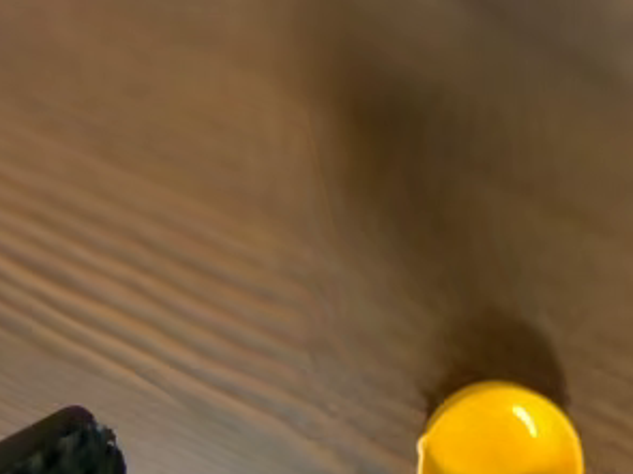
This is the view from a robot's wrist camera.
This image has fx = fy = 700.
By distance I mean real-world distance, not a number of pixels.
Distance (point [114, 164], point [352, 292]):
4.6 inches
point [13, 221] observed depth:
12.5 inches
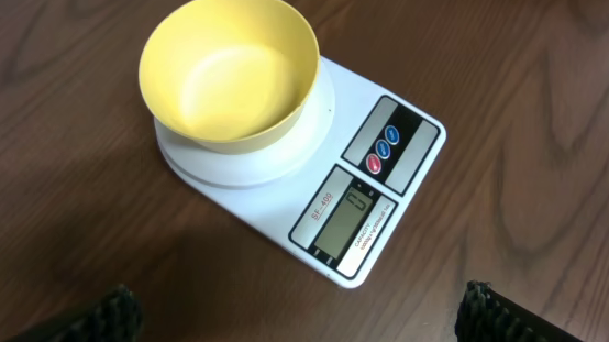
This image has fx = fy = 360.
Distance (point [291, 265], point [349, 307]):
2.0 inches
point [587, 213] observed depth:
10.7 inches
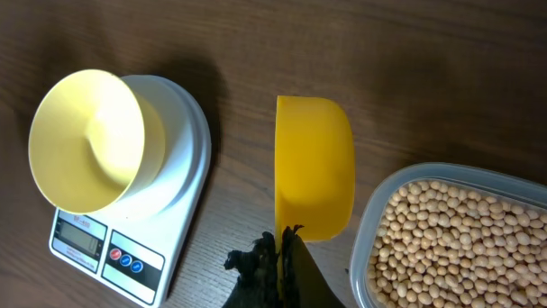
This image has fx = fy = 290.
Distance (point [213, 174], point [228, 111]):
2.6 inches
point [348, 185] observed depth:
4.4 inches
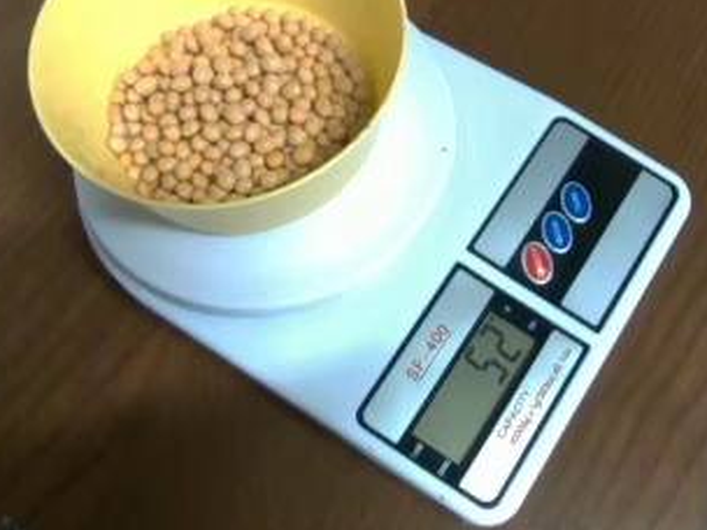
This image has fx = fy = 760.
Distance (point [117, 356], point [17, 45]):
6.3 inches
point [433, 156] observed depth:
10.6 inches
